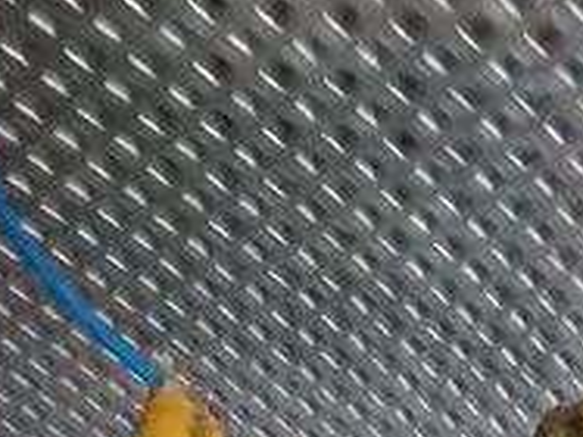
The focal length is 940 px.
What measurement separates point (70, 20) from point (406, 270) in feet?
0.46

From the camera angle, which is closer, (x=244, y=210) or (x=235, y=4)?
(x=235, y=4)

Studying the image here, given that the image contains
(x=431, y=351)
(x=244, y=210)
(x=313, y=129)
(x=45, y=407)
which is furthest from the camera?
(x=45, y=407)

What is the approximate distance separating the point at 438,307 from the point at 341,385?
0.06m

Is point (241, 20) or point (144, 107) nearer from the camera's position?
point (241, 20)

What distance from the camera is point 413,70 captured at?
0.29 m

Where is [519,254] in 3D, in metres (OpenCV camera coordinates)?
(0.081, 0.013, 0.330)

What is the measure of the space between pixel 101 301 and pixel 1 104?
3.44 inches

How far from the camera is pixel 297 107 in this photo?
30.6cm

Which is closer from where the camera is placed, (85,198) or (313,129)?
(313,129)

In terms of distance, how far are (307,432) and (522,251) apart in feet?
0.44

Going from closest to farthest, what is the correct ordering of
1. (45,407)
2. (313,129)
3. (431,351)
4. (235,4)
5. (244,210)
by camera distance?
(235,4)
(313,129)
(244,210)
(431,351)
(45,407)

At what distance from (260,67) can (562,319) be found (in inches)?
5.81

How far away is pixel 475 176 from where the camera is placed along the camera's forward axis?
312 millimetres

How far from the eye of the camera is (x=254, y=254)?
347 millimetres

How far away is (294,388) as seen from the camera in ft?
1.27

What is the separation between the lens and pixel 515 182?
31.2 centimetres

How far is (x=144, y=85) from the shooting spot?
0.31 meters

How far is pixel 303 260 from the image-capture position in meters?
0.34

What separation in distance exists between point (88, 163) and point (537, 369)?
0.612ft

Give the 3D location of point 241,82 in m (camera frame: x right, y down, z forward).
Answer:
(-0.016, -0.043, 0.304)

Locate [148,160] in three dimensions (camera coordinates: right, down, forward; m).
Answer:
(-0.049, -0.019, 0.328)

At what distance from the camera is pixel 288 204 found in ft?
1.08
